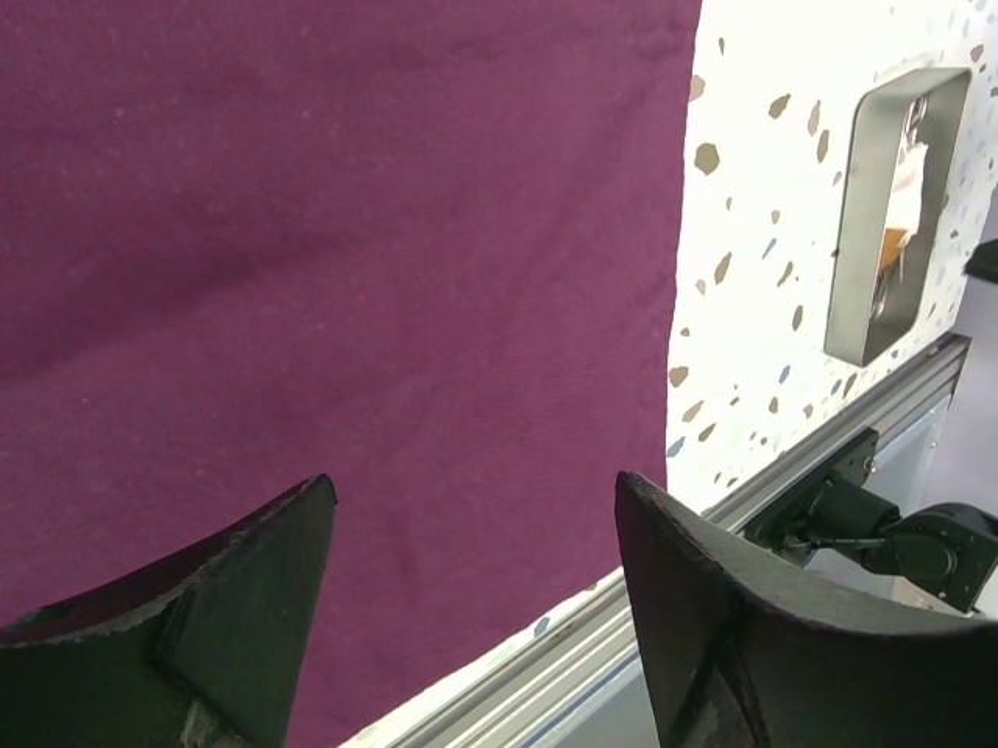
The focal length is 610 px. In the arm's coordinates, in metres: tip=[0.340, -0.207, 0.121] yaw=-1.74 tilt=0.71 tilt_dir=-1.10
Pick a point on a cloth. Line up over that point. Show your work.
Cloth: at (351, 240)
Spot straight below the gripper: (324, 343)
Error right in the picture ≈ 0.014 m
Error up in the picture ≈ 0.037 m
Picture right, in the arm's axes = (cos(yaw), sin(yaw)) = (cos(-1.74), sin(-1.74)) = (-0.168, -0.986)
Picture up, in the arm's axes = (-sin(yaw), cos(yaw)) = (0.986, -0.168)
Move = error right × picture right + error up × picture up = 0.014 × (-0.168, -0.986) + 0.037 × (0.986, -0.168) = (0.034, -0.020) m
Goal = tip + move = (0.340, -0.207) + (0.034, -0.020) = (0.374, -0.227) m
Distance to move = √(0.034² + (-0.020)²) = 0.039 m
Lined up already (within 0.02 m)? 0.039 ≥ 0.02, so no
